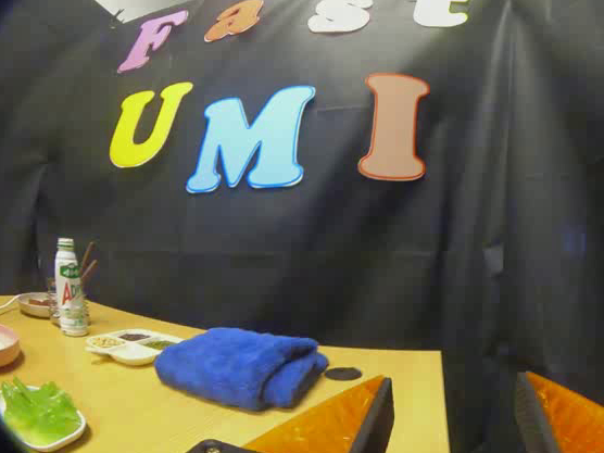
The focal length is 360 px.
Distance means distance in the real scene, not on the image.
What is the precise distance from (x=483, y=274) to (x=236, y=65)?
0.92m

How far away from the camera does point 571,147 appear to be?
51.3 cm

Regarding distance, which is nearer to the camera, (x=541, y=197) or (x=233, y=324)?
(x=541, y=197)

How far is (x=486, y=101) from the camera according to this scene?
24.79 inches

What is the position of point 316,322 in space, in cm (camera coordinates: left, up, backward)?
(-2.2, -23.9, -77.1)

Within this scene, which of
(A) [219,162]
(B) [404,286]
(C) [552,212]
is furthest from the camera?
(A) [219,162]

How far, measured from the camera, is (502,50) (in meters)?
0.62

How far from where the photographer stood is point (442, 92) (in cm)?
69.1

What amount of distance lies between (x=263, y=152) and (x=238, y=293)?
1.257 feet

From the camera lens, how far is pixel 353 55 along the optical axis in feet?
2.60

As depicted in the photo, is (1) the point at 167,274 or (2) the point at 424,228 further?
(1) the point at 167,274

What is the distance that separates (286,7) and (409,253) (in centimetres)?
91.2

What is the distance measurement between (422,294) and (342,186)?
31.6 centimetres

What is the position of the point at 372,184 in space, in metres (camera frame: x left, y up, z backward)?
(-0.148, 0.104, -0.752)

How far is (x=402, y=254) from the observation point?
712mm

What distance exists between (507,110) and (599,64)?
0.760 feet

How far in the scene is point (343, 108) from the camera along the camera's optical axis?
0.79 meters

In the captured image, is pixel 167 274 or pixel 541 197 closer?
pixel 541 197

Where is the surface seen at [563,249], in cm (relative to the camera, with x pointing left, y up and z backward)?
(-45.7, -4.6, -50.7)

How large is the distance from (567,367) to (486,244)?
0.33m

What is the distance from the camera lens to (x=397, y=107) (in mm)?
736

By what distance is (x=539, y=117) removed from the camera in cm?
55.1

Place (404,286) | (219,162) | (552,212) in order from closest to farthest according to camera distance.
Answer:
(552,212) < (404,286) < (219,162)
